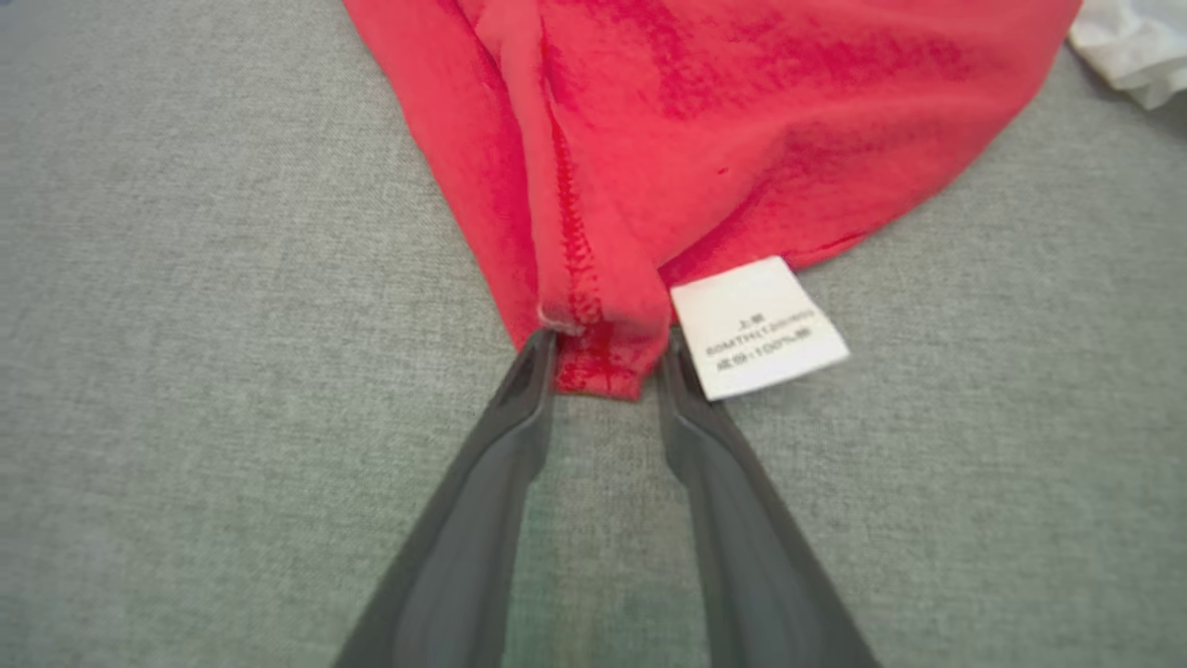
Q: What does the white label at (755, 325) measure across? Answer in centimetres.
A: 2.8 centimetres.
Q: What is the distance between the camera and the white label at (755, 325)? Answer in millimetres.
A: 94 millimetres.
